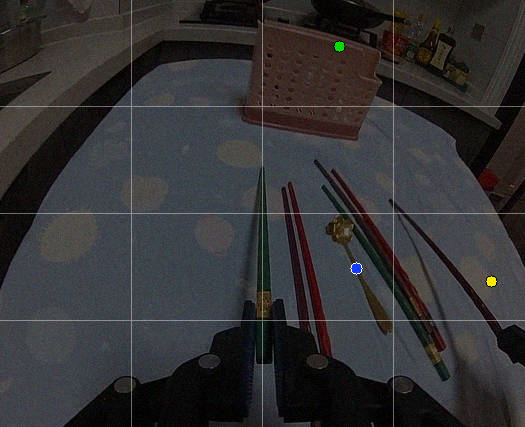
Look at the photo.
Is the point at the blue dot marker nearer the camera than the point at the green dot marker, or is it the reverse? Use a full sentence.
Of the point at the blue dot marker and the point at the green dot marker, the lower depth value goes to the point at the blue dot marker.

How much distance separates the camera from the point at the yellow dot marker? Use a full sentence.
The picture puts the point at the yellow dot marker at a depth of 10.1 inches.

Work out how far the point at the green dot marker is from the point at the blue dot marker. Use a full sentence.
The vector from the point at the green dot marker to the point at the blue dot marker has a length of 10.6 inches.

